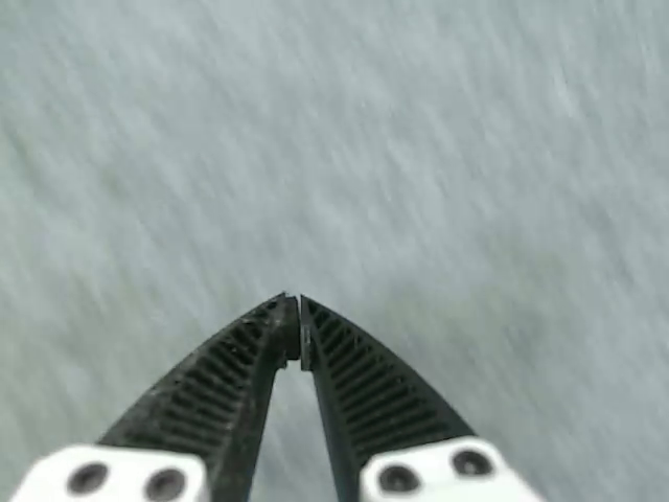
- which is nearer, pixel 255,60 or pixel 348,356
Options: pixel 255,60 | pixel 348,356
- pixel 348,356
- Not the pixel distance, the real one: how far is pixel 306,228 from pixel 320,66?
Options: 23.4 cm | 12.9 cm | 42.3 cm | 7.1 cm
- 7.1 cm
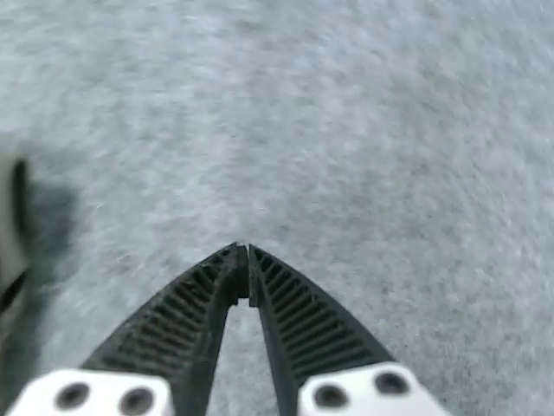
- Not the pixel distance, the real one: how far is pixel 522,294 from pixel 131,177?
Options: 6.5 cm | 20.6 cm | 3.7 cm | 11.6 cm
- 20.6 cm
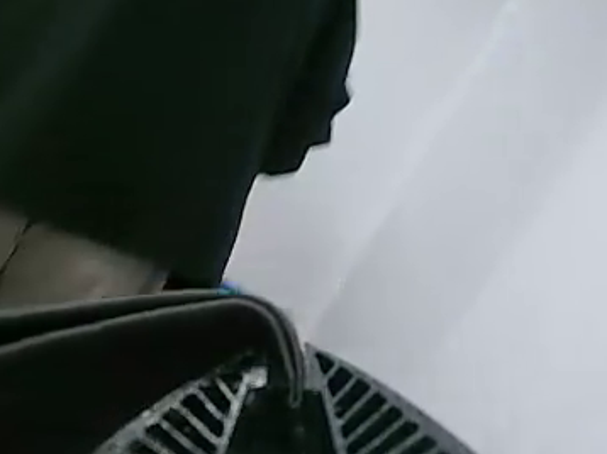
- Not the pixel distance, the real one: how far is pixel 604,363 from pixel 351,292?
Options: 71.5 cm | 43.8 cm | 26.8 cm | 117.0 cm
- 71.5 cm
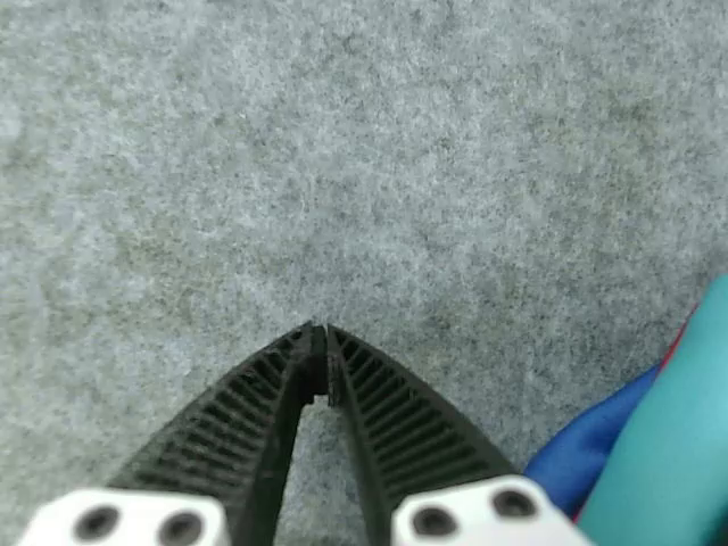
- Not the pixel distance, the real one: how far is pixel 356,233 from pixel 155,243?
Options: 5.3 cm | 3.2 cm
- 5.3 cm
